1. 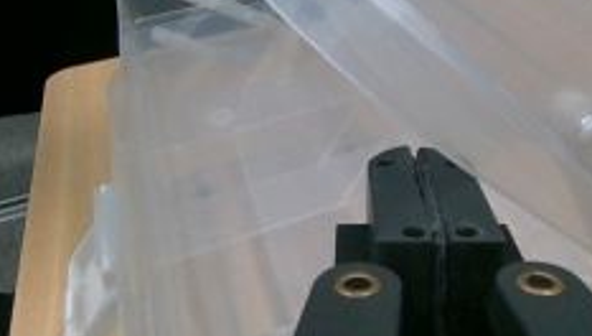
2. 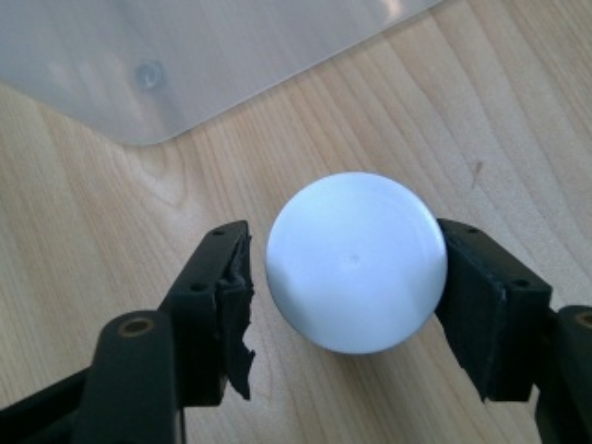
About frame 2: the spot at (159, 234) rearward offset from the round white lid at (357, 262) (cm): 7
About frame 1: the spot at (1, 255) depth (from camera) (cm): 136
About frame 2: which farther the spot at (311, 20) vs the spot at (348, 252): spot at (311, 20)
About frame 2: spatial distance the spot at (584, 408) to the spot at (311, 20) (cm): 12
